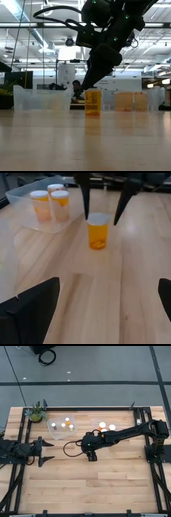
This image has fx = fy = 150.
Compared with the jaws, the white cap at column 98, row 218 is off to the left.
From the hand camera's perspective, the white cap at column 98, row 218 is offset from the gripper centerline by 1.1 in up.
